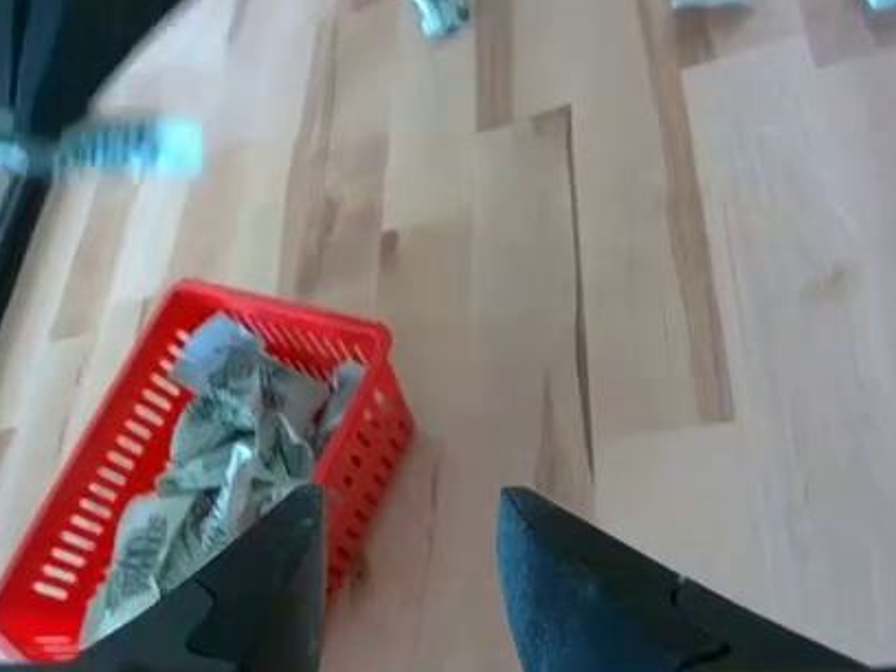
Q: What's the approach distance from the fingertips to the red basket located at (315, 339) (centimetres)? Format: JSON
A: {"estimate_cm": 15.0}
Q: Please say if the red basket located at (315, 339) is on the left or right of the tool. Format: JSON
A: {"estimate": "left"}
